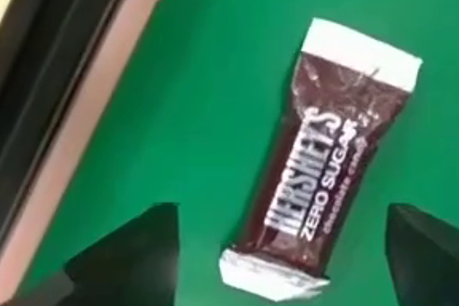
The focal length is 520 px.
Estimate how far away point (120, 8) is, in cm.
13.5
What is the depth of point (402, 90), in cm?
13.8
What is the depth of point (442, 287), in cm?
8.3
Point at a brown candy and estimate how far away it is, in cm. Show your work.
Position in the image: (317, 160)
Edges: (269, 298), (368, 37)
Span in the image = sqrt((368 - 269)^2 + (298 - 37)^2) = 279 px
True span: about 7.8 cm
Depth = focal length * true span / span in the image = 520 * 7.8 / 279 = 14.5 cm
